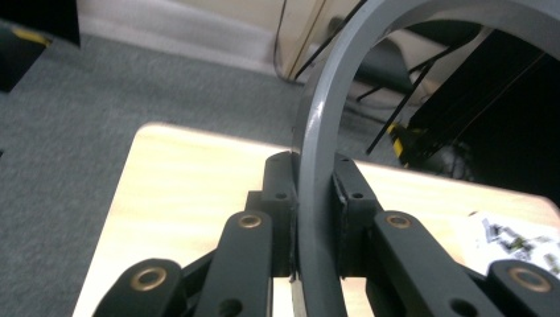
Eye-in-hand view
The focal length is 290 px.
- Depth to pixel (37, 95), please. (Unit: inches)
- From the viewpoint of this photo, pixel (37, 95) is 41.7in away.
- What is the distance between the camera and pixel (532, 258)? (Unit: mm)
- Seen from the camera, pixel (532, 258) lies at a depth of 459mm.
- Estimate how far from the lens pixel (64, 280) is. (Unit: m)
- From the viewpoint of this photo, pixel (64, 280) is 0.777m away.
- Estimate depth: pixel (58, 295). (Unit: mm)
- From where the picture was taken, pixel (58, 295) is about 756mm away.
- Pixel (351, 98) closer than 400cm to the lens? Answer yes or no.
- yes
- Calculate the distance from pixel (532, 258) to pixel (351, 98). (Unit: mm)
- The real-world distance between pixel (532, 258) and pixel (351, 98) is approximately 1411mm.
